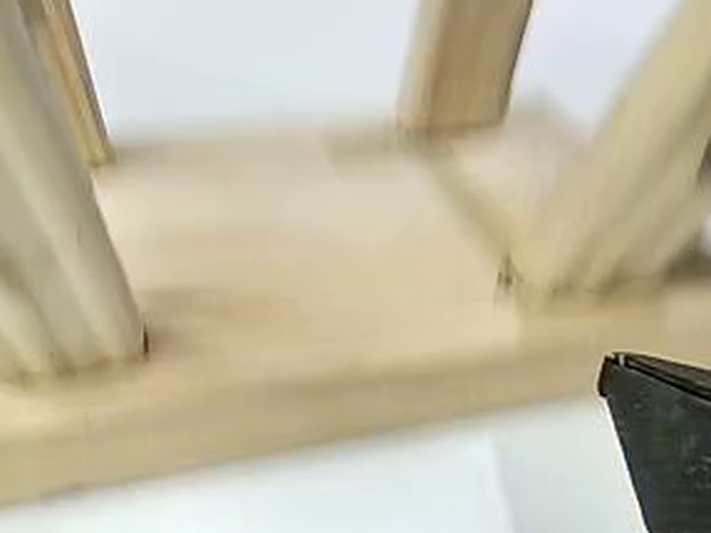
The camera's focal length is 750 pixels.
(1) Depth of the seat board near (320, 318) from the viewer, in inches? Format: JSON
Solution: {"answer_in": 7.6}
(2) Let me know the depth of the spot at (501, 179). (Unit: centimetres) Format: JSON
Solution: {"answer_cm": 26.4}
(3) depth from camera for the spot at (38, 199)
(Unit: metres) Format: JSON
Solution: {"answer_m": 0.136}
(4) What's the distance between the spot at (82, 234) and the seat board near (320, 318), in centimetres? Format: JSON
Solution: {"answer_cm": 6.9}
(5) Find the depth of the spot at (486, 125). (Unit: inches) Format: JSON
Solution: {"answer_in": 11.4}
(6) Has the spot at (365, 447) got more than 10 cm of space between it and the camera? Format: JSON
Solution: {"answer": true}
